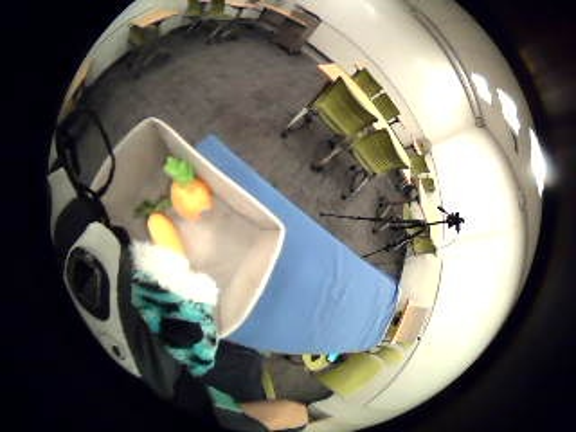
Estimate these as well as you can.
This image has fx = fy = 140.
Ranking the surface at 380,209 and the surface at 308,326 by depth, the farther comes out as the surface at 380,209.
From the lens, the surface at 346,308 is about 0.4 metres away.
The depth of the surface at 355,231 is 1.6 metres.
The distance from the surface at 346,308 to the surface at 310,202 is 1.0 metres.
